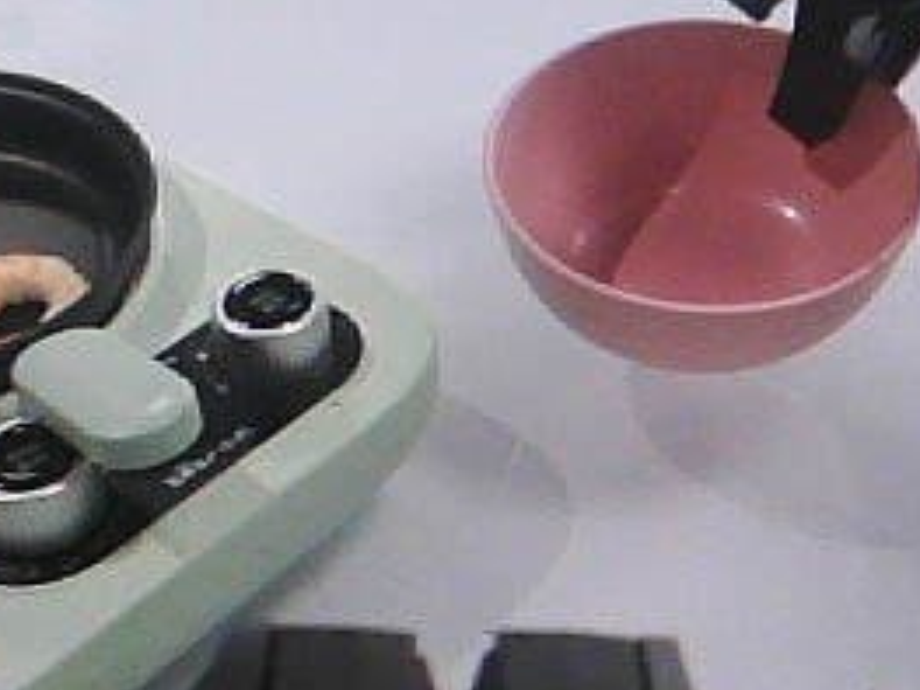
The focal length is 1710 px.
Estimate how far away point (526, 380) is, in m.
0.576
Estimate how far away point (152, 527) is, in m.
0.445
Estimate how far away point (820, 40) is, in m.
0.508
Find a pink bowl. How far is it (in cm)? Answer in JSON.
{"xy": [676, 229], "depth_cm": 58.9}
